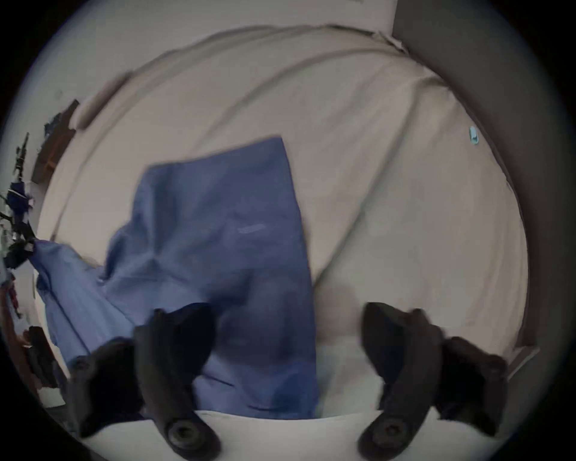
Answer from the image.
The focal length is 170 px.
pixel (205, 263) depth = 0.153 meters
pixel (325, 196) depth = 0.127 meters
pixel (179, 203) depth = 0.176 meters
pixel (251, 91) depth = 0.173 meters
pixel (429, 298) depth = 0.103 meters
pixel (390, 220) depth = 0.121 meters
